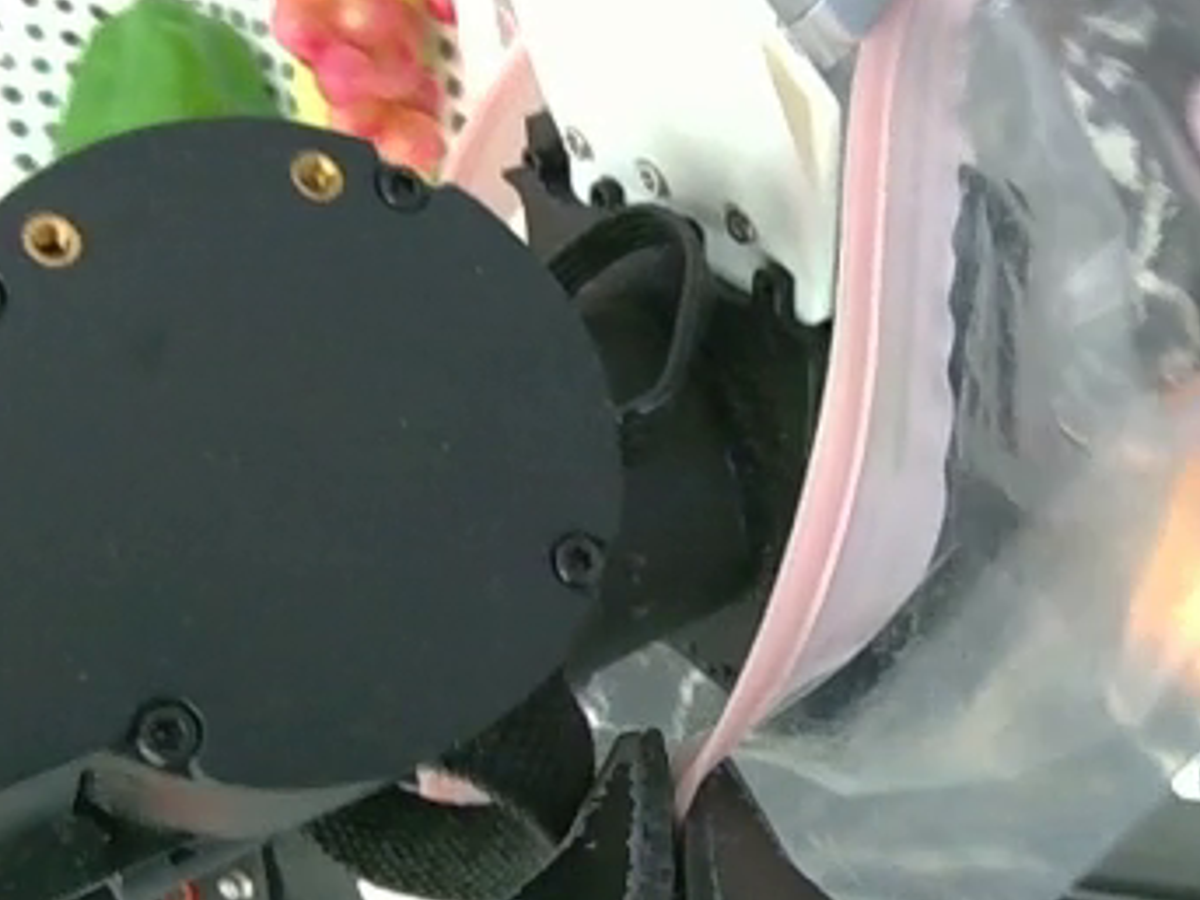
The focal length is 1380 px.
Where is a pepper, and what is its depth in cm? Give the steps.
Position in the image: (166, 61)
Edge pixels: (73, 81), (251, 46)
Apparent size = √((251 − 73)² + (81 − 46)²) = 181 px
Physical size ≈ 6.3 cm
Distance from the camera = focal length × physical size / apparent size = 1380 × 6.3 / 181 = 48.0 cm
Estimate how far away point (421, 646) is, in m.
0.120
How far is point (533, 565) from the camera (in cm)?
12.6
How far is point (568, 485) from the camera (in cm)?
12.8
